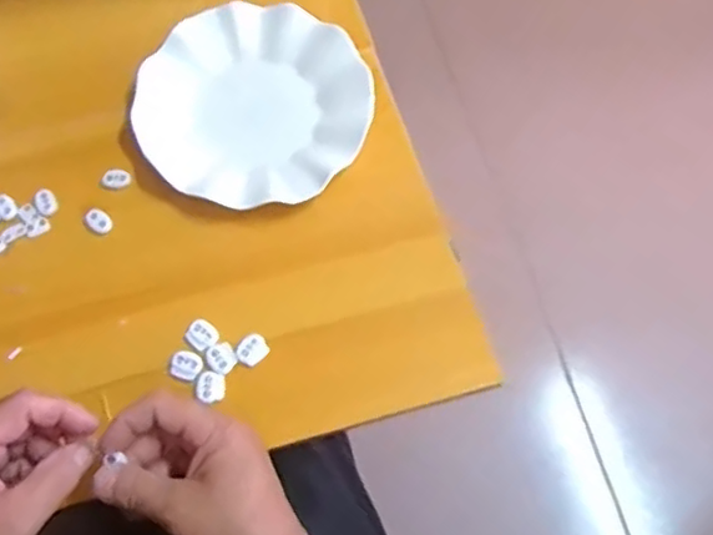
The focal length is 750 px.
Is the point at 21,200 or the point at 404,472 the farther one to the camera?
the point at 404,472

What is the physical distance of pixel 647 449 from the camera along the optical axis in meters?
1.421

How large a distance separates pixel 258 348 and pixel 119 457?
5.07 inches

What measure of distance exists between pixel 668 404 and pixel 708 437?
0.084 metres

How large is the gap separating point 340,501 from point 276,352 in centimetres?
12.4

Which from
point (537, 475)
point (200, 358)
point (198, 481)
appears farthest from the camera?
point (537, 475)

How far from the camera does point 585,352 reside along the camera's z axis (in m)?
1.457

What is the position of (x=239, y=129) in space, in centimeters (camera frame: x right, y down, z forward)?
(-9.3, -11.1, 59.5)

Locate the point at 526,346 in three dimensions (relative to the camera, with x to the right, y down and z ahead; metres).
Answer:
(0.300, 0.139, 1.352)

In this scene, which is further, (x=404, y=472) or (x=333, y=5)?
(x=404, y=472)

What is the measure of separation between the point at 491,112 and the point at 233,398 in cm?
106.8

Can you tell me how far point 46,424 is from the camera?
403 mm

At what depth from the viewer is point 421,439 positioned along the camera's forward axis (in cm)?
139.7

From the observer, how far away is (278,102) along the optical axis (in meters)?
0.606

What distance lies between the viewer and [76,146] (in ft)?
1.918

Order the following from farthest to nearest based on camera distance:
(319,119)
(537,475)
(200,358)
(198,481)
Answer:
(537,475)
(319,119)
(200,358)
(198,481)

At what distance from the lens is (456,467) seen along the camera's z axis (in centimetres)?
138.1

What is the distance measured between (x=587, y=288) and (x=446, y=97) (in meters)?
0.447

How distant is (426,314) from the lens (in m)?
0.547

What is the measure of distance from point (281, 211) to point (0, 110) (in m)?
0.246

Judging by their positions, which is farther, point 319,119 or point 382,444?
point 382,444

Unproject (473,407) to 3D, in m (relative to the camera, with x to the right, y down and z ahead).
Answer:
(0.209, 0.253, 1.374)

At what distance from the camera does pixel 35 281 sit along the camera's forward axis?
1.777 ft
